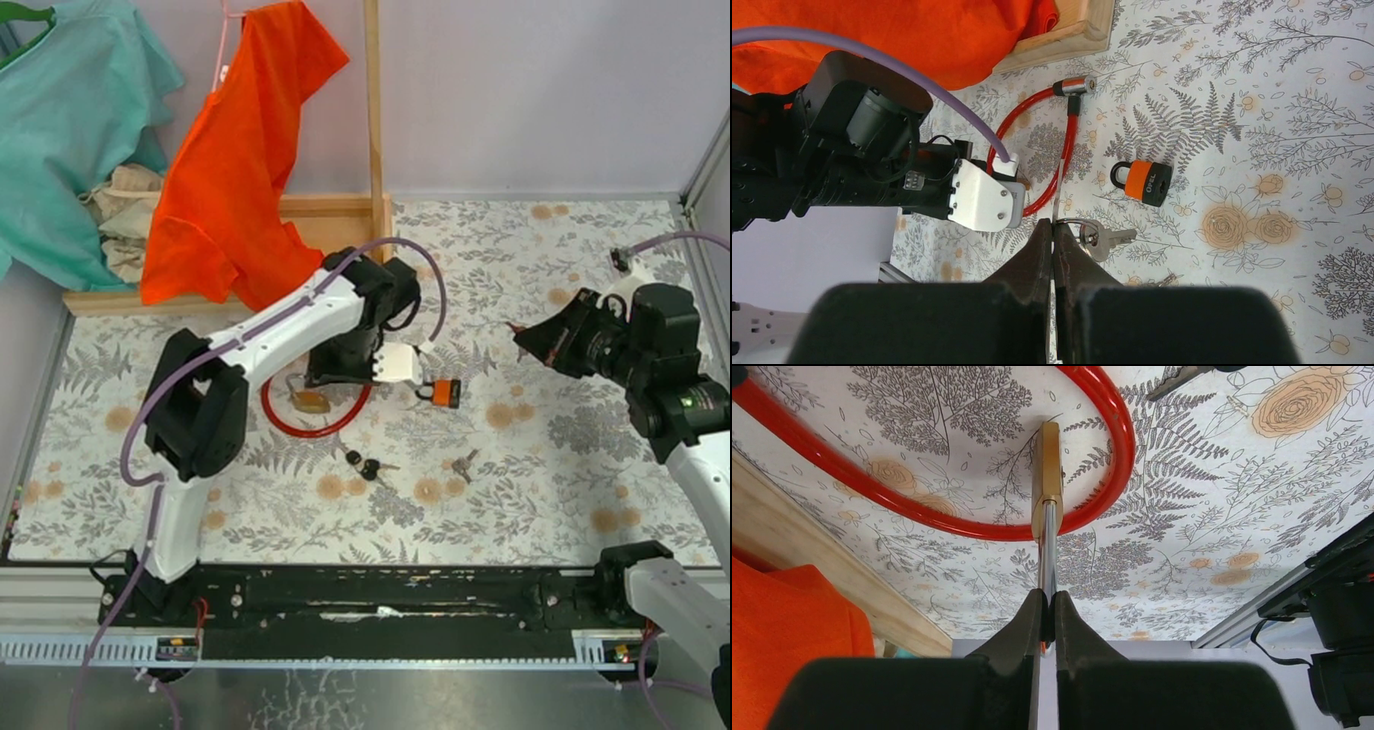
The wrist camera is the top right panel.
Input: Give me the difference in range between the spot at <1216, 126> and the spot at <1310, 132>, the first being farther. (in centimetres) Round it.
Output: 5 cm
Input: What's the z-distance of the spot at <860, 108> from the camera in centimetres? Round it.
Output: 22 cm
Input: Compare the spot at <1243, 228> with the spot at <988, 325>: which one is closer to the camera?
Output: the spot at <988, 325>
Input: Can you tell how far the spot at <934, 157> is from the camera in centimetres? Round it.
Output: 31 cm
